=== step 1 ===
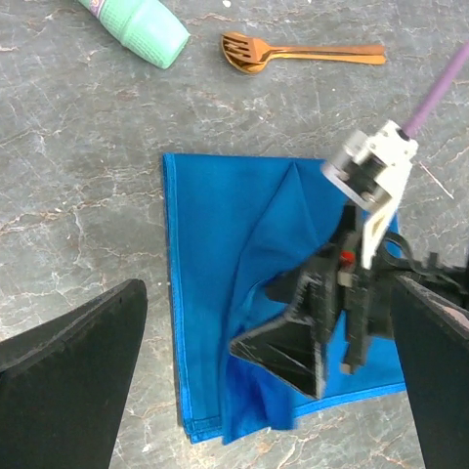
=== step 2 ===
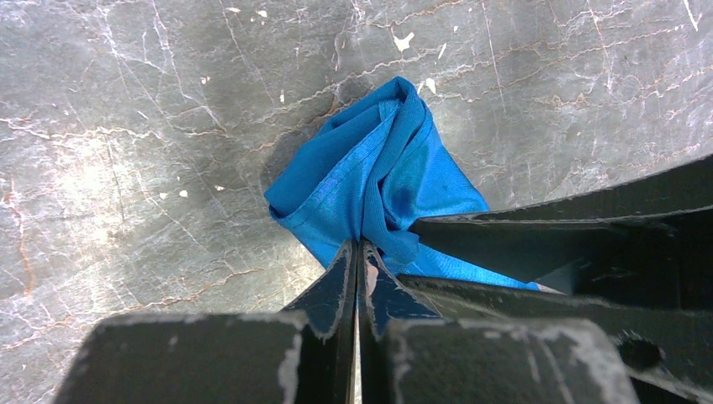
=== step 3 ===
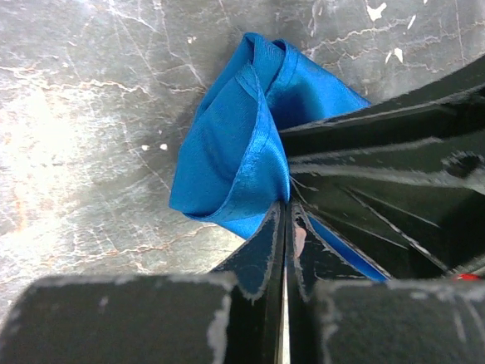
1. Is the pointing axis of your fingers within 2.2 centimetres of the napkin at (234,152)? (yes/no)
no
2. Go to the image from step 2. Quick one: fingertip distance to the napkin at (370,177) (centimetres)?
3.0 centimetres
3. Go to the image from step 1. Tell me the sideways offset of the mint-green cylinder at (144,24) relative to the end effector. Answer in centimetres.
left: 9.3 centimetres
